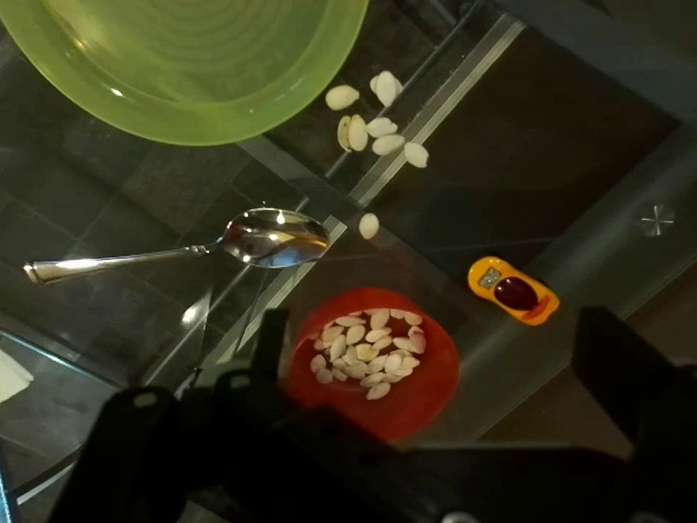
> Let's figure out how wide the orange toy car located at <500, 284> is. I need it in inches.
I'd put it at 1.1 in.
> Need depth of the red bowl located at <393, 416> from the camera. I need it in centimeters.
Its depth is about 40.6 cm.
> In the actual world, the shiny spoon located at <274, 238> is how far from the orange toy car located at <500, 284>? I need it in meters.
It's about 0.161 m.
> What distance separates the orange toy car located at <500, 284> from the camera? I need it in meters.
I'd estimate 0.371 m.
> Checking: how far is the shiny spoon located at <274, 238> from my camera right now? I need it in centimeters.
Its depth is about 32.9 cm.
